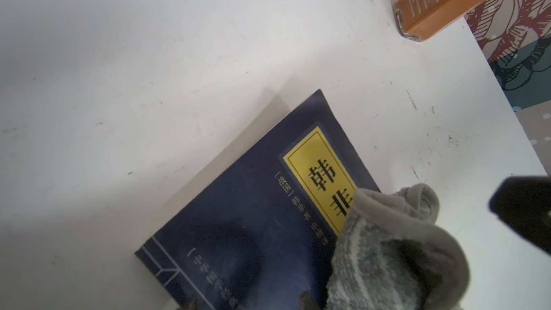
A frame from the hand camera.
On a centred gripper, which side is a bumper pad against the grey cloth at (390, 274) least needed, right or left?
left
To drag the grey cloth at (390, 274) away from the centre of the photo, which way should it be pulled, right or left?
right
